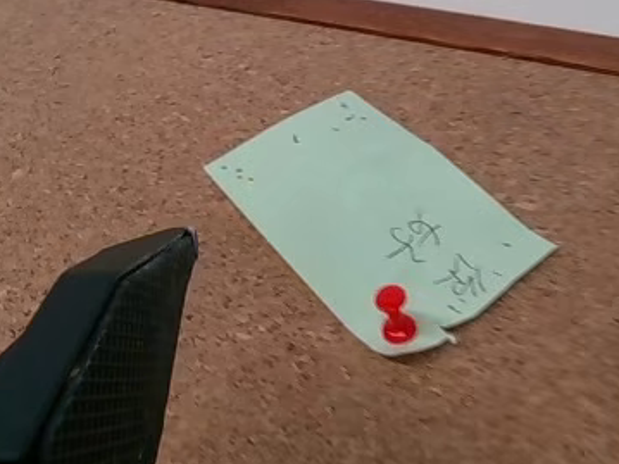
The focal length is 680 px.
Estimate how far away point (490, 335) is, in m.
0.146
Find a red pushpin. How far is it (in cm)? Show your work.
Position in the image: (397, 314)
Endpoints: (385, 287), (404, 343)
Apparent size = sqrt((404 - 385)**2 + (343 - 287)**2) = 59 px
Actual size ~ 1.4 cm
Depth = focal length * actual size / apparent size = 680 * 1.4 / 59 = 16.1 cm
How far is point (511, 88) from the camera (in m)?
0.205
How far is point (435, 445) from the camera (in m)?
0.131
